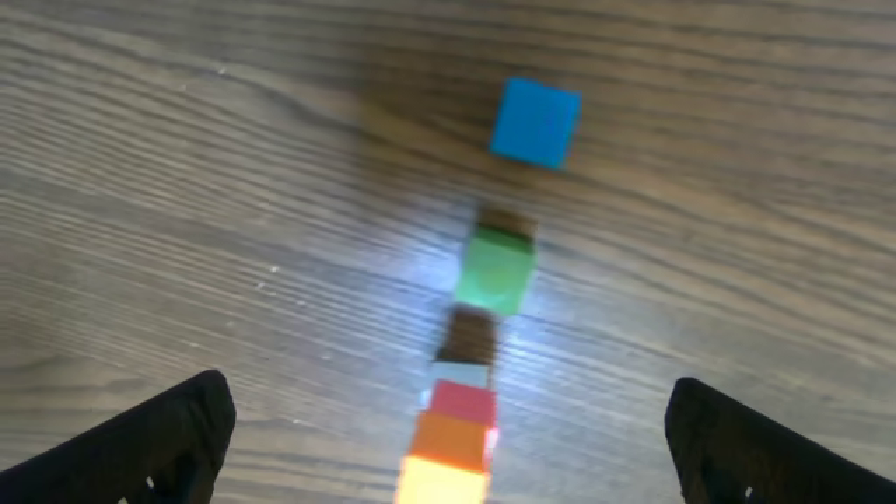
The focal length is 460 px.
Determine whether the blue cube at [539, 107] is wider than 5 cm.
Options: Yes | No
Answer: No
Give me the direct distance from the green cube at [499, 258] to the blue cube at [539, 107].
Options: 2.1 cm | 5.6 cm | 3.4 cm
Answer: 5.6 cm
